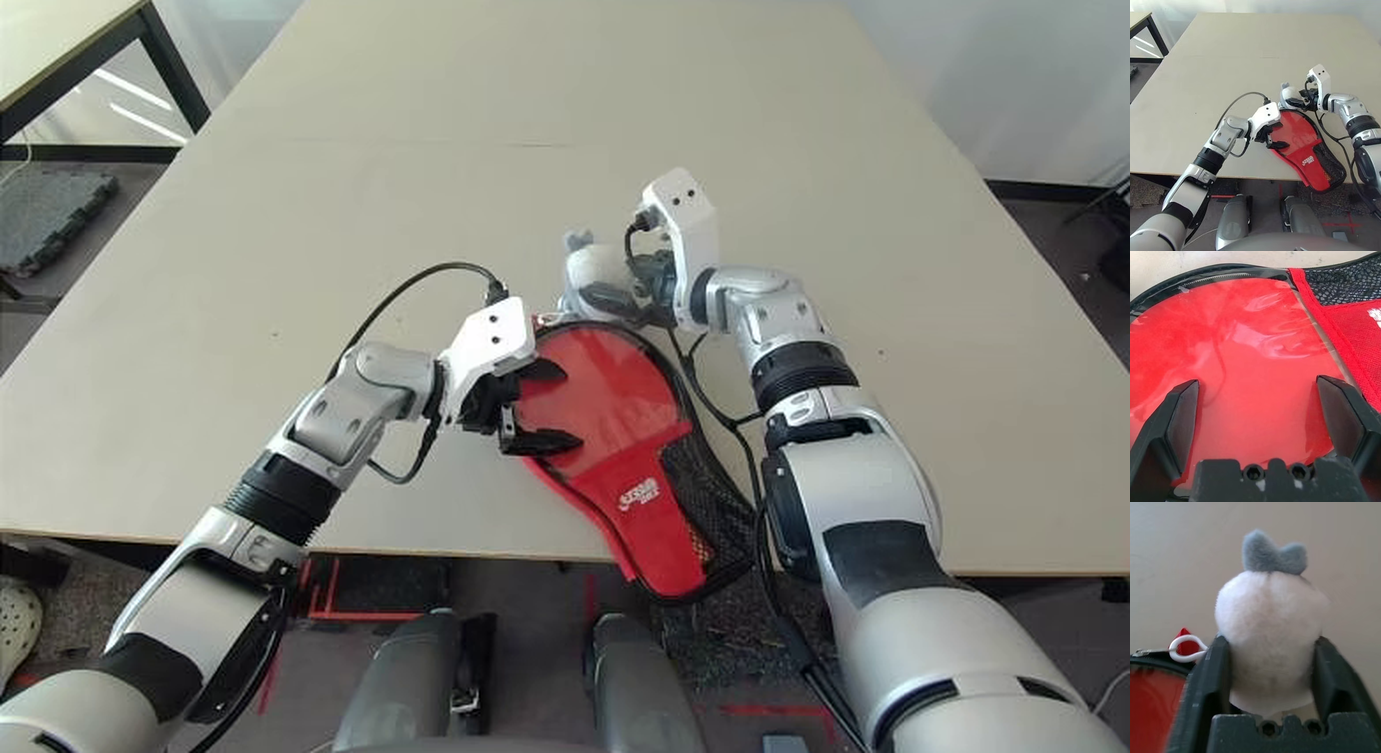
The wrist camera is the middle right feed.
Can you measure the surface at 1137,343 to the ping-pong paddle @ 1227,377 in m? Use a full sentence. The surface at 1137,343 and the ping-pong paddle @ 1227,377 sit about 0.070 m from each other.
What distance is the surface at 1137,343 from the camera at in m? Use a full sentence. As far as I can tell, the surface at 1137,343 is 0.144 m from the camera.
Does the camera see the ping-pong paddle @ 1227,377 from a shorter distance than the surface at 1370,429? Answer yes or no. No
